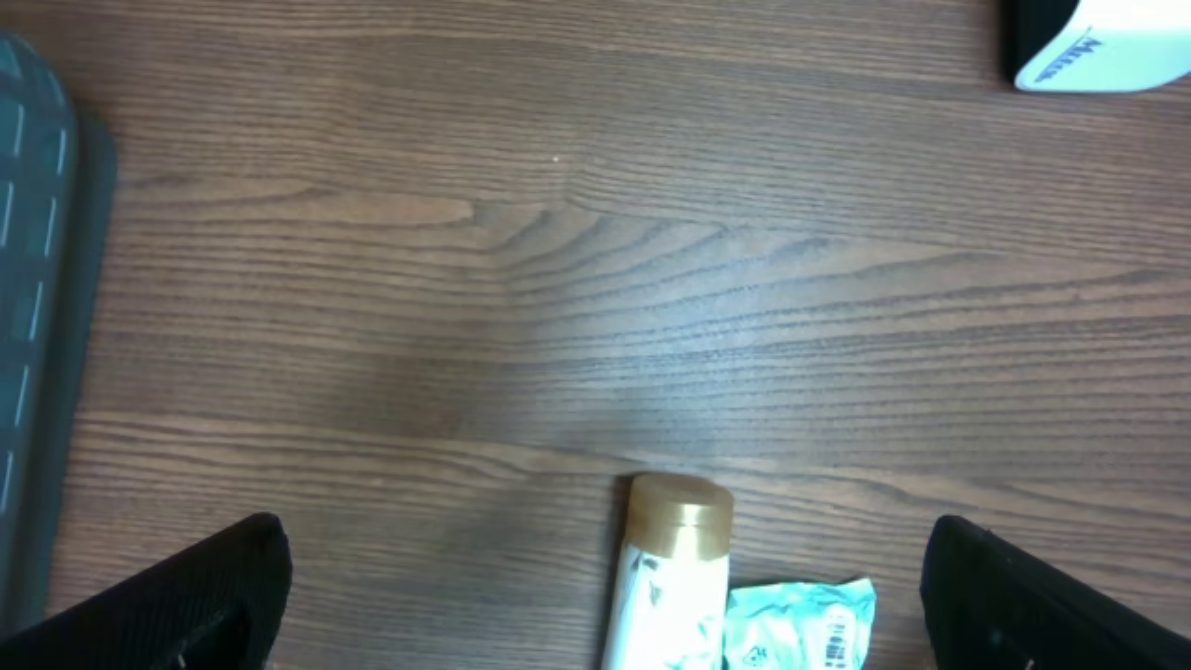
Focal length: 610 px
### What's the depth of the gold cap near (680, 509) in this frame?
about 0.26 m

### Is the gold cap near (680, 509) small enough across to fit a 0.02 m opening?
nope

